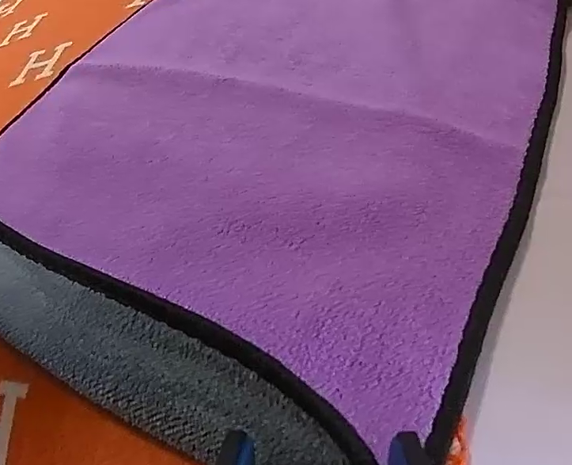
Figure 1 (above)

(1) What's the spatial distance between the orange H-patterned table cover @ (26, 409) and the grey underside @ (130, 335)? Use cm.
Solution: 6
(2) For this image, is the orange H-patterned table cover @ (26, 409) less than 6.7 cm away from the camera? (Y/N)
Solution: N
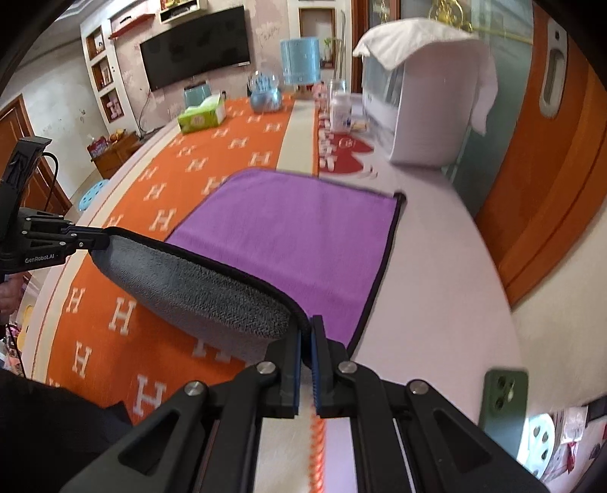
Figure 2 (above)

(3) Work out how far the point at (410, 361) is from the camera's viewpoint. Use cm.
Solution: 20
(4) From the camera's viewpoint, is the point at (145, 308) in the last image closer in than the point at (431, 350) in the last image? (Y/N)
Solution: N
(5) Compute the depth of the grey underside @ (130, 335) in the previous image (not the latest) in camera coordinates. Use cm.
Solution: 16
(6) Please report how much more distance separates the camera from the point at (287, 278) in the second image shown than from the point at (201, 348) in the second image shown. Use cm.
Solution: 4
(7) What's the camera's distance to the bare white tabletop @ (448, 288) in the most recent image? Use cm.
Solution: 24
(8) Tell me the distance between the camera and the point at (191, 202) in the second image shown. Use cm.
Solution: 36
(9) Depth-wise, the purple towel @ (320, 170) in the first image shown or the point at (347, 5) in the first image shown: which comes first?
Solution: purple towel @ (320, 170) in the first image shown
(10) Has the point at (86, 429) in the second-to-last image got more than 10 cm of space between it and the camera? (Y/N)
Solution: Y
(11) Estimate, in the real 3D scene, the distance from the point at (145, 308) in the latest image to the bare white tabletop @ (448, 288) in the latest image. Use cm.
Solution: 38
